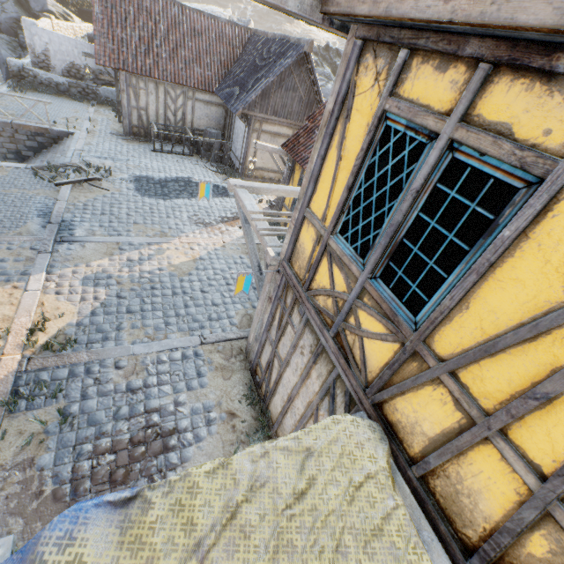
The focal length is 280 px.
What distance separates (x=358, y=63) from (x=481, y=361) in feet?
9.56

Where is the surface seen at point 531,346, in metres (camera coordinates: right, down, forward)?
(1.47, 0.38, 1.66)

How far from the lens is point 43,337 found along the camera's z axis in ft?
18.5

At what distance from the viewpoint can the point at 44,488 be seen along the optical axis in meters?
4.01

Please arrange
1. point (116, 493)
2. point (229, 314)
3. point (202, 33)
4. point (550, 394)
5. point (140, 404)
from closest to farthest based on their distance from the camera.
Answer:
point (550, 394) < point (116, 493) < point (140, 404) < point (229, 314) < point (202, 33)

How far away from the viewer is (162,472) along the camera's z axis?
4496mm

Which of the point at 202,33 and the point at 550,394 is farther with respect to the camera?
the point at 202,33

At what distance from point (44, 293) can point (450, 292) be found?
26.1 ft

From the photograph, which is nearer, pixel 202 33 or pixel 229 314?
pixel 229 314

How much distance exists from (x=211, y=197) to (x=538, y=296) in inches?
476

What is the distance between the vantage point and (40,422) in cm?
452

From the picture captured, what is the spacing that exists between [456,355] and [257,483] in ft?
5.68

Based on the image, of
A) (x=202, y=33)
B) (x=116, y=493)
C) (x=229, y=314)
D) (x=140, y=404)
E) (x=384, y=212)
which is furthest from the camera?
(x=202, y=33)

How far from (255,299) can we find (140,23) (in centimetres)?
1534

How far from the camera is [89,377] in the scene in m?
5.30

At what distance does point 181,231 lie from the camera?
9695mm

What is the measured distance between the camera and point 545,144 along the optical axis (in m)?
1.56

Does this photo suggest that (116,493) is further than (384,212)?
No

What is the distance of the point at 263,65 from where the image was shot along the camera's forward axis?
12.9 metres

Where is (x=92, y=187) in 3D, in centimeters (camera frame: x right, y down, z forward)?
(-697, -347, 1034)

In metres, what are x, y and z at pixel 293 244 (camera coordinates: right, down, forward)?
(0.16, -0.55, 4.14)

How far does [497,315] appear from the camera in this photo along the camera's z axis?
182 centimetres

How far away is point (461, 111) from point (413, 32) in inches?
33.7
